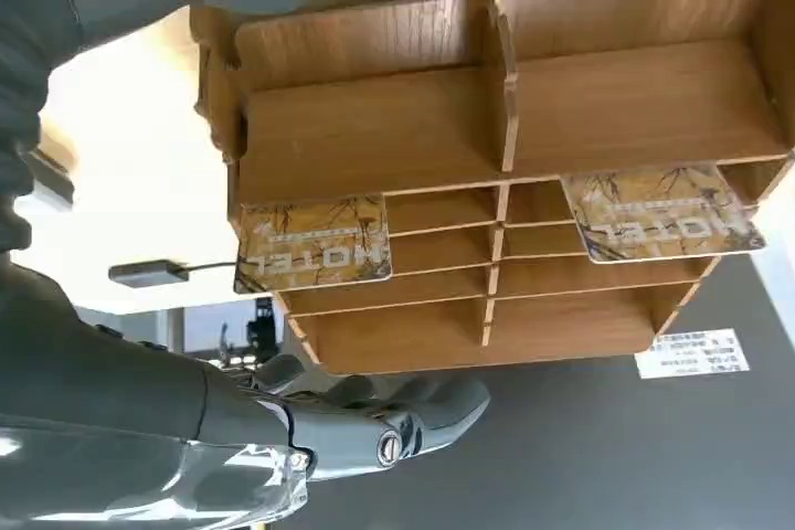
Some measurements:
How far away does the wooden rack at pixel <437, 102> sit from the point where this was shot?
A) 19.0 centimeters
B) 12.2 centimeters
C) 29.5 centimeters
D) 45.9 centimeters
A

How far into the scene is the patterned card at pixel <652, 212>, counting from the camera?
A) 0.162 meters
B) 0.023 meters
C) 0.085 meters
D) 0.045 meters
A

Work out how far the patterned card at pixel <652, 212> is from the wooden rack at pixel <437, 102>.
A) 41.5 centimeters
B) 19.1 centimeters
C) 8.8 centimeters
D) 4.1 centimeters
C

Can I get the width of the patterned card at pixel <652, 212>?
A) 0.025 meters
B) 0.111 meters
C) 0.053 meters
C

